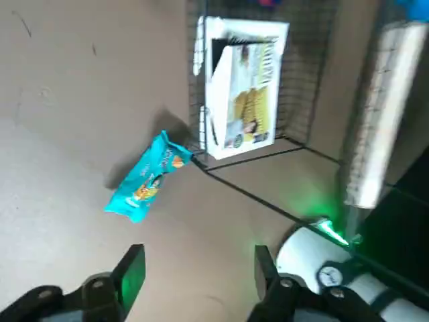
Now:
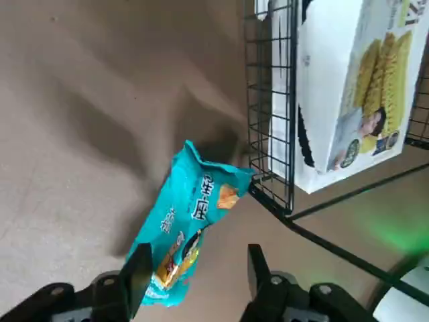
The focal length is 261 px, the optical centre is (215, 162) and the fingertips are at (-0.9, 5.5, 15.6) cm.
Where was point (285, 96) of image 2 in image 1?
[204, 112]
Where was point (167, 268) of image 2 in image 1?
[141, 190]
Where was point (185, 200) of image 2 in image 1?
[156, 157]
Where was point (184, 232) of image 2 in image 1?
[154, 173]
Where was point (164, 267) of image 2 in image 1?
[140, 190]
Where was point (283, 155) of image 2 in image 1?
[205, 140]
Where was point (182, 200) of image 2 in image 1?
[155, 158]
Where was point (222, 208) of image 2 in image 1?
[174, 166]
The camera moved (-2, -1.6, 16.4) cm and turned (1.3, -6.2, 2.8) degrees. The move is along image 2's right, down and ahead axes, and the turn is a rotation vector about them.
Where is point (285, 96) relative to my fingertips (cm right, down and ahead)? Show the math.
Match in image 1: (204, 112)
Lens distortion: small
Corrected for the turn = (204, 112) rotated by (-1.3, 6.2, -2.8) degrees = (230, 118)
Shift in x = 230 - 285 = -55 px
Pixels from centre = 230 - 215 = 15 px
Depth = (focal length * move right - pixels from centre * move ahead) / shift = (261 * (-2) - 15 * 16.4) / (-55) = (-522 - 246) / (-55) = -768 / (-55) = 14.0 cm
Right of the camera = (x - centre x) * depth / focal length = (285 - 215) * 14.0 / 261 = 3.8 cm
Down from the camera = (y - centre y) * depth / focal length = (96 - 162) * 14.0 / 261 = -3.5 cm
Offset = (right, down, depth) - fingertips = (3.8, -3.5, 14.0) - (-0.9, 5.5, 15.6) = (4.7, -9.0, -1.6) cm
Between the fingers? no
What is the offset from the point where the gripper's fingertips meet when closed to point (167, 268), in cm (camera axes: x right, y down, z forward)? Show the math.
Match in image 1: (141, 190)
Lens distortion: small
Corrected for the turn = (141, 190) rotated by (-1.3, 6.2, -2.8) degrees = (172, 198)
Shift in y = 198 - 268 = -70 px
Pixels from centre = 198 - 162 = 36 px
Depth = (focal length * move down - pixels from centre * move ahead) / shift = (261 * (-1.6) - 36 * 16.4) / (-70) = (-417.6 - 590.4) / (-70) = -1008 / (-70) = 14.4 cm
Right of the camera = (x - centre x) * depth / focal length = (167 - 215) * 14.4 / 261 = -2.6 cm
Down from the camera = (y - centre y) * depth / focal length = (268 - 162) * 14.4 / 261 = 5.8 cm
Offset = (right, down, depth) - fingertips = (-2.6, 5.8, 14.4) - (-0.9, 5.5, 15.6) = (-1.7, 0.3, -1.2) cm
Between the fingers? yes
